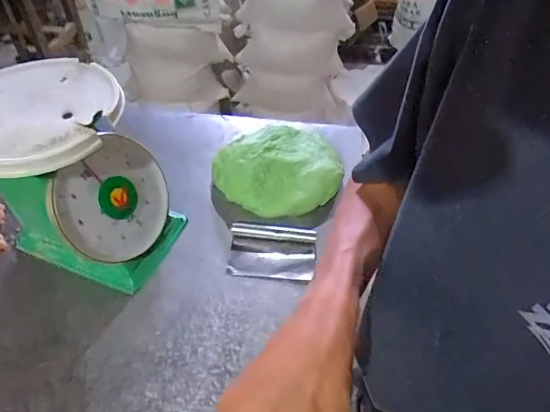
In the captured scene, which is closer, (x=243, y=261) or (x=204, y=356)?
(x=204, y=356)

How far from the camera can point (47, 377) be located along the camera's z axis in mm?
570

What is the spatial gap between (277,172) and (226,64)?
105.7 centimetres

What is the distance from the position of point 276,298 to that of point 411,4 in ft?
6.961

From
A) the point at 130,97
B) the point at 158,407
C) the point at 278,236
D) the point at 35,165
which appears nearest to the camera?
the point at 35,165

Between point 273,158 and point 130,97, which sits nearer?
point 273,158

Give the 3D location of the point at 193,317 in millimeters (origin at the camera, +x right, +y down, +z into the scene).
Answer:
(-125, 171, 642)

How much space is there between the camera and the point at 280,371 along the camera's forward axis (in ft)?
0.835

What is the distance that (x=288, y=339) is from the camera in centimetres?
27.1

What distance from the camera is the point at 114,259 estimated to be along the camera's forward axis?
0.645 meters

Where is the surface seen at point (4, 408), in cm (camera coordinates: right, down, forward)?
(-35.5, 26.5, 55.0)

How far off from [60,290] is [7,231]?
184 millimetres

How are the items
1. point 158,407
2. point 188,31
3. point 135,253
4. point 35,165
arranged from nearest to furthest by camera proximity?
1. point 35,165
2. point 158,407
3. point 135,253
4. point 188,31

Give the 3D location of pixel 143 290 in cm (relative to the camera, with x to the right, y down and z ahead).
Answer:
(-21.1, 13.5, 66.9)

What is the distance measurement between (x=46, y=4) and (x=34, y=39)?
20.0cm

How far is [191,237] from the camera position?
2.397 feet

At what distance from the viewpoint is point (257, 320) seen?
0.639 m

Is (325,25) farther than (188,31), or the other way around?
(325,25)

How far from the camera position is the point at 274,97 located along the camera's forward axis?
5.620ft

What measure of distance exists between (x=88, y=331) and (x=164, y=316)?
0.112m

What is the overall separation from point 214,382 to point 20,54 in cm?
198.1

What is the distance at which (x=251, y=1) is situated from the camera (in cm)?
145.7

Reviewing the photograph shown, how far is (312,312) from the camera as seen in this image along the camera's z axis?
0.281 m
